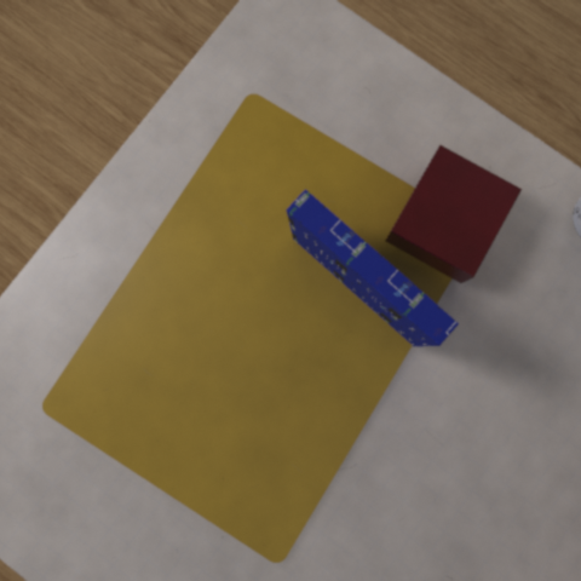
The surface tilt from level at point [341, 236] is 0°.
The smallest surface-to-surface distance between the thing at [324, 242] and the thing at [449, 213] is 0.04 m.
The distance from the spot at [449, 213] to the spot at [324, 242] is 0.15 m.
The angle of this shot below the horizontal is 83°.
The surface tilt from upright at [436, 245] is 90°.
